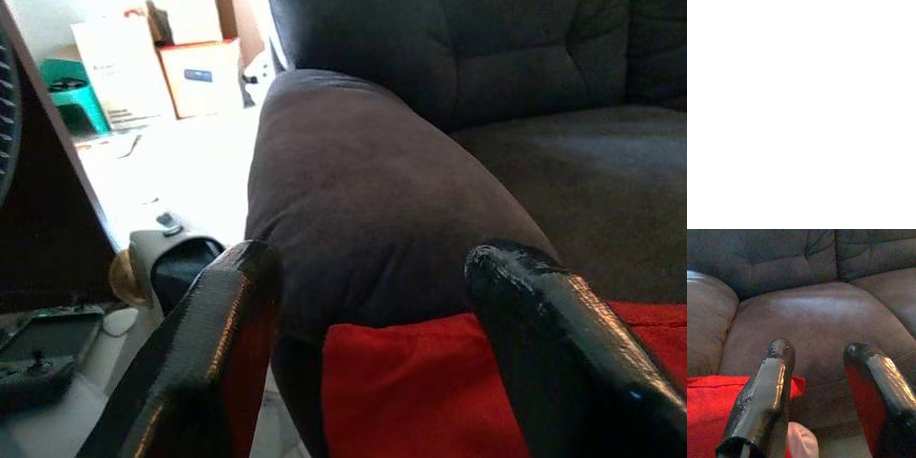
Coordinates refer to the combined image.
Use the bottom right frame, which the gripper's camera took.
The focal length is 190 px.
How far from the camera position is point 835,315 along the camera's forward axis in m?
0.53

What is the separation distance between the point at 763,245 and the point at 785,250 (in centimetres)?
8.9

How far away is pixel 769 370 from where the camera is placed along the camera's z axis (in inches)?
2.62

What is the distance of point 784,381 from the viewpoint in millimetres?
64

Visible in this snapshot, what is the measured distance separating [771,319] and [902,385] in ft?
1.67

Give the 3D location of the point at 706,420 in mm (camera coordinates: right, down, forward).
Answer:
(-135, 110, 269)

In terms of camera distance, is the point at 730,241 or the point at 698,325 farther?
the point at 730,241

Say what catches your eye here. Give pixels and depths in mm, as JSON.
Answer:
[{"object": "sofa seat", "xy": [818, 310], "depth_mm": 560}]

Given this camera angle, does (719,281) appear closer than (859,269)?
Yes

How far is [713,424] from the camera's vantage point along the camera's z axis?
268 mm

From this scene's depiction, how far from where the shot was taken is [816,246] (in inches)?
32.55

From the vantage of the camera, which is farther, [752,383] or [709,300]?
[709,300]

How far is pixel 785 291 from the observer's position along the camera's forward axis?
77.3 cm

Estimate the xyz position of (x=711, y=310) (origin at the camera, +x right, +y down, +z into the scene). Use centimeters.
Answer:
(-24.8, -9.1, 51.8)

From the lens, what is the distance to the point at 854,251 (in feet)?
2.83

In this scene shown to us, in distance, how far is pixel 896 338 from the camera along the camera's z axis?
1.602 feet

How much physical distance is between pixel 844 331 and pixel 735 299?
0.48 metres

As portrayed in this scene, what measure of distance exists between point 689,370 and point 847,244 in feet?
2.69
